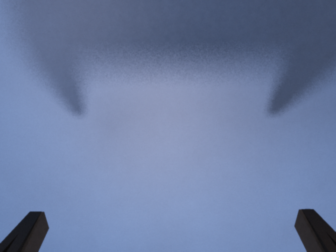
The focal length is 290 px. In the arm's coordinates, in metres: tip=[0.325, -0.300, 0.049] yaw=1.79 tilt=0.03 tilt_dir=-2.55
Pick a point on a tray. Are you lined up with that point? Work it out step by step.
Tray: pixel (167, 122)
Where the gripper would land: (171, 142)
Gap right in the image: about -0.001 m
Gap up in the image: about 0.010 m
Image right, in the arm's axes = (cos(yaw), sin(yaw)) = (cos(1.79), sin(1.79)) = (-0.217, 0.976)
Image up, in the arm's axes = (-sin(yaw), cos(yaw)) = (-0.976, -0.217)
Move = gap right * image right + gap up * image up = -0.001 * (-0.217, 0.976) + 0.010 * (-0.976, -0.217) = (-0.010, -0.003) m
New position = tip + move = (0.325, -0.300) + (-0.010, -0.003) = (0.315, -0.303) m
Length of the move = sqrt((-0.010)^2 + (-0.003)^2) = 0.010 m
Lined up (within 0.02 m)? 0.010 < 0.02, so yes
